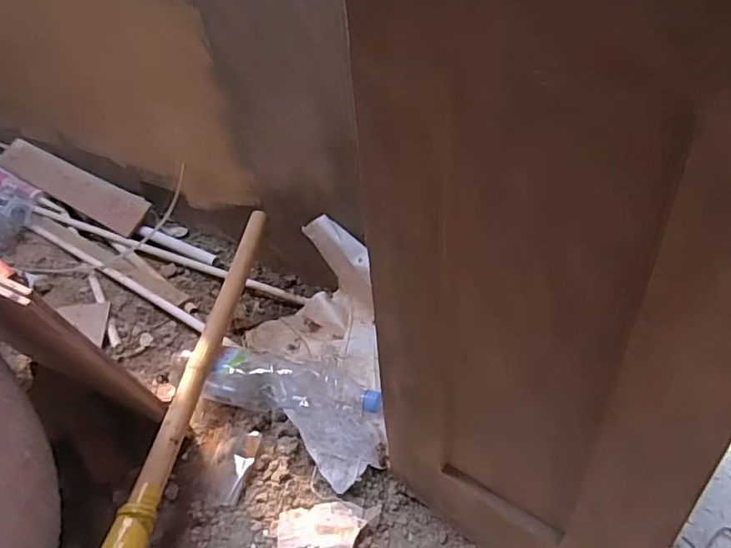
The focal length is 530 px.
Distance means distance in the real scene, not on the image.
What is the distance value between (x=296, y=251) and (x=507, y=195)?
719 millimetres

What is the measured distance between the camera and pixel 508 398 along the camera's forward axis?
1.863ft

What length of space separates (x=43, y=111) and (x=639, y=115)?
61.27 inches

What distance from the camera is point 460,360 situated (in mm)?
574

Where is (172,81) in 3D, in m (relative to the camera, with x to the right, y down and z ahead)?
(-0.370, -0.371, 1.056)

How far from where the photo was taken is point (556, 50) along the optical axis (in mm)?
333

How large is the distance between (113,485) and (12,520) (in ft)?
0.79

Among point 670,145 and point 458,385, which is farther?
point 458,385

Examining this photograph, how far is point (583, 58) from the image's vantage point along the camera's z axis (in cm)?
32.4

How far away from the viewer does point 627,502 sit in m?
0.51

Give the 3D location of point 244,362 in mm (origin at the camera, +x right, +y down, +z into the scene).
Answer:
(-181, 133, 818)

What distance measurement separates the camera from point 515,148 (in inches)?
15.59

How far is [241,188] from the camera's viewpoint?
108.7cm

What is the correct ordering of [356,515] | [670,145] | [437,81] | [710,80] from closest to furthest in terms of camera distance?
1. [710,80]
2. [670,145]
3. [437,81]
4. [356,515]

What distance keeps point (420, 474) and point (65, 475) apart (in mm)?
506

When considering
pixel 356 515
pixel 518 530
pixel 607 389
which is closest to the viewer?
pixel 607 389

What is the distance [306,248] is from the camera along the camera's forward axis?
1.08 metres

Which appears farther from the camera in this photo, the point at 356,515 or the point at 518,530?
the point at 356,515

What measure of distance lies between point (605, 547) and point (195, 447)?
1.876 ft

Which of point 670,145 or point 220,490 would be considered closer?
point 670,145

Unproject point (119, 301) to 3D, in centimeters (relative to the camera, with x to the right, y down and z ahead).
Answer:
(-48.2, 5.4, 108.8)

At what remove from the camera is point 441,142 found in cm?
43.0

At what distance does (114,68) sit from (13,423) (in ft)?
2.88
